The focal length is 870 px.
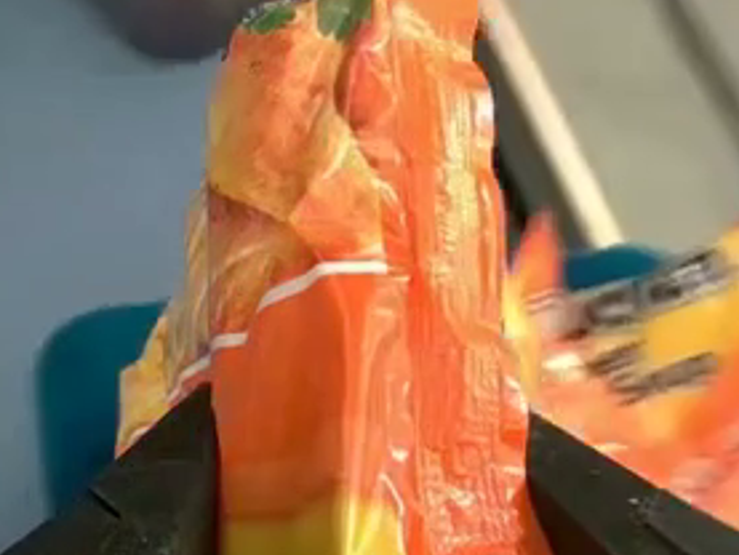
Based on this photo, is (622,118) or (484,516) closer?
(484,516)

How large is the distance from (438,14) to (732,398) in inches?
5.74

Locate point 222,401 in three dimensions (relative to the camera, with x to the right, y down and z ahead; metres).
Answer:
(-0.013, 0.011, 0.079)

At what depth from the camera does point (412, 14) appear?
9.3cm

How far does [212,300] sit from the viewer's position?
8.7 cm

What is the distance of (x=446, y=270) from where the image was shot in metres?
0.079

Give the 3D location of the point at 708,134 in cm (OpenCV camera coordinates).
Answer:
(59.3, -25.2, 162.0)

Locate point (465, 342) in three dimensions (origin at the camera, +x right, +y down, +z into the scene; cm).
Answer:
(0.8, 0.6, 7.6)

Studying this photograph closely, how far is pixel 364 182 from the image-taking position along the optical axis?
0.082 m

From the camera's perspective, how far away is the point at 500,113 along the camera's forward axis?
356 mm

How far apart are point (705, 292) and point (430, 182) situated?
0.160m

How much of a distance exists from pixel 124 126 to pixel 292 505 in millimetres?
274

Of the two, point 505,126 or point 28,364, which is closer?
point 28,364

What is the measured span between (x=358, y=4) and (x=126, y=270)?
0.701ft

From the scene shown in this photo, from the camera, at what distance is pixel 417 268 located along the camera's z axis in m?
0.078

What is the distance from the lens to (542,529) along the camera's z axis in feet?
0.254

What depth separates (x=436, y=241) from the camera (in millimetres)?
80

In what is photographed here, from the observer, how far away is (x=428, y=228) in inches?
3.18

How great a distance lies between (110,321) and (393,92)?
14.6 cm

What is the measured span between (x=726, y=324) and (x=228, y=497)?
0.563ft

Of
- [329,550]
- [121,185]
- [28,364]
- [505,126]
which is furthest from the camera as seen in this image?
[505,126]

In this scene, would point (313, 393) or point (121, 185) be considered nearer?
point (313, 393)

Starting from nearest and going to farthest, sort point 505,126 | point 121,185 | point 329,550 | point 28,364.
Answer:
point 329,550 < point 28,364 < point 121,185 < point 505,126
